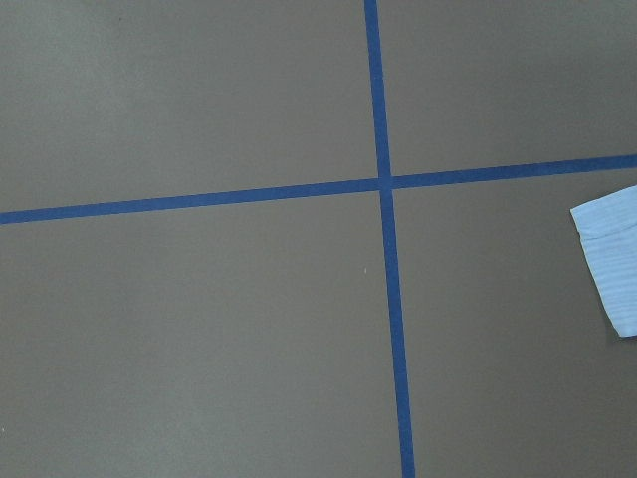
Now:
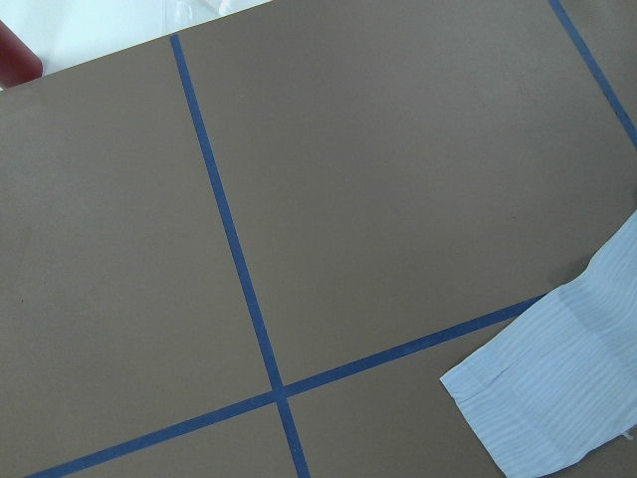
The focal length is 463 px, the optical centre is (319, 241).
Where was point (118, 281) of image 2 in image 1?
[229, 20]
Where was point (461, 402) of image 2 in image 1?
[587, 240]
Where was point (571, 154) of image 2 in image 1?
out of view
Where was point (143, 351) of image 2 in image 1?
[245, 104]
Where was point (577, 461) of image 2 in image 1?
out of view
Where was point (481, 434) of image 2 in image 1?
[598, 277]
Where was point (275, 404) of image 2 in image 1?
[378, 192]
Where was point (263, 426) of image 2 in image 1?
[359, 212]
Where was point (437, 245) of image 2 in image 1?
[616, 57]
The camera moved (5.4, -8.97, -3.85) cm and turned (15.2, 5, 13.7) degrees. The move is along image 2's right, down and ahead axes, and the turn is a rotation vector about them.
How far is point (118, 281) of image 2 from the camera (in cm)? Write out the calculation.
In image 1: (229, 20)
Lens distortion: small
With the camera's turn undone = (229, 20) rotated by (-15.2, -5, -13.7) degrees = (162, 182)
Disparity in y = 182 − 281 = -99 px
Pixels from centre = 182 − 241 = -59 px
Depth = (focal length × move down − pixels from centre × move ahead) / disparity = (463 × (-8.97) − (-59) × (-3.85)) / (-99) = (-4153.11 − 227.15) / (-99) = -4380.26 / (-99) = 44.2 cm
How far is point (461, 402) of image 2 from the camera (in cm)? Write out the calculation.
In image 1: (587, 240)
Lens distortion: small
With the camera's turn undone = (587, 240) rotated by (-15.2, -5, -13.7) degrees = (546, 303)
Disparity in y = 303 − 402 = -99 px
Pixels from centre = 303 − 241 = 62 px
Depth = (focal length × move down − pixels from centre × move ahead) / disparity = (463 × (-8.97) − 62 × (-3.85)) / (-99) = (-4153.11 − (-238.7)) / (-99) = -3914.41 / (-99) = 39.5 cm
